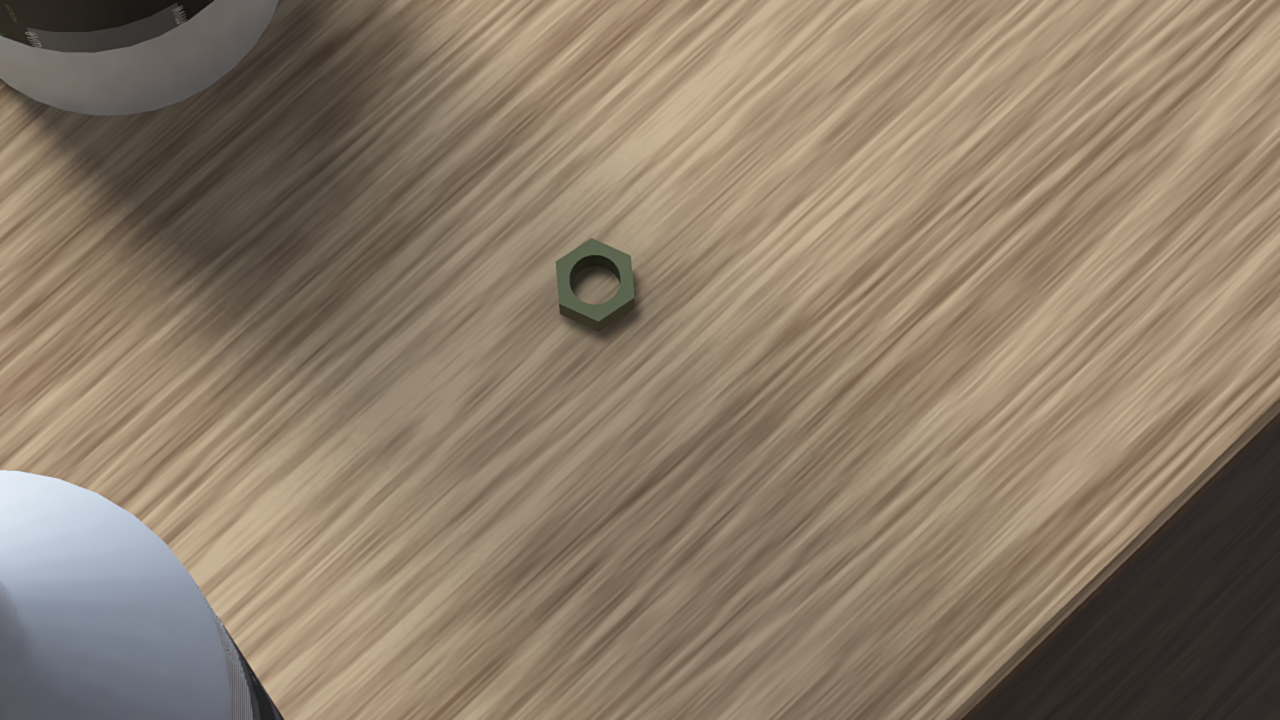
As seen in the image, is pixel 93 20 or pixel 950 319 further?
pixel 950 319

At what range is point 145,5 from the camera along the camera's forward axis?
2.247 ft

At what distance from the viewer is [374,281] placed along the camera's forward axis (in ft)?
2.40

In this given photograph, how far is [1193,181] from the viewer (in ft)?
2.42

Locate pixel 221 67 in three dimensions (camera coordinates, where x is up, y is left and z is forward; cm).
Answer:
(6.3, 9.0, 73.8)

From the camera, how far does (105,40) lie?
69.6cm

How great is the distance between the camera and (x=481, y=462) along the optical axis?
72.1 centimetres

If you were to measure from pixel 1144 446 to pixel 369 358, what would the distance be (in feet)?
0.54

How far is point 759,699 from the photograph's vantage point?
27.87 inches

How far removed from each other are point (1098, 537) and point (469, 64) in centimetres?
17.0

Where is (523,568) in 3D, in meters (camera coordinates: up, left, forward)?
(-0.044, 0.024, 0.715)

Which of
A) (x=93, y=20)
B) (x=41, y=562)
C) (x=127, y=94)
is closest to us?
(x=41, y=562)

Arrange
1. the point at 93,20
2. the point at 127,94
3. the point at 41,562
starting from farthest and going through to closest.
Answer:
the point at 127,94 > the point at 93,20 > the point at 41,562

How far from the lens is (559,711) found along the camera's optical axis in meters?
0.71

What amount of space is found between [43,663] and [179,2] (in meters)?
0.25

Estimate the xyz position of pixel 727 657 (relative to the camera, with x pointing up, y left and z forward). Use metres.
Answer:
(-0.062, -0.018, 0.710)

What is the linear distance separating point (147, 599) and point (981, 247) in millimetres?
275

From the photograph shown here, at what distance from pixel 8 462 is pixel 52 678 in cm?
25.1

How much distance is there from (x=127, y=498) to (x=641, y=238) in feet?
0.40

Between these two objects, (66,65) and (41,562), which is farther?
(66,65)

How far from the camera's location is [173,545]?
0.72 m

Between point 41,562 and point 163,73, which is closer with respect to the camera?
point 41,562

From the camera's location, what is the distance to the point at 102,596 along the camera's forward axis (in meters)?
0.50
